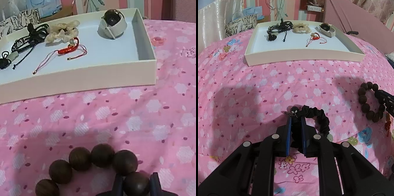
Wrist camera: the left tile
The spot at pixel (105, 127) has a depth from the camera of 169 millimetres.
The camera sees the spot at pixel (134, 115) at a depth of 171 millimetres.
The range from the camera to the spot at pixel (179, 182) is 114 millimetres.
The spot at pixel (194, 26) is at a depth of 313 millimetres.
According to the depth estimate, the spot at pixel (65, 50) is 294 millimetres from the camera.
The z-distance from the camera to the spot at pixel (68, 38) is 336 millimetres.
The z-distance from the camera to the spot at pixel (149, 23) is 348 millimetres.
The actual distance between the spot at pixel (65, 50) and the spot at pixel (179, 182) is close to 256 millimetres.
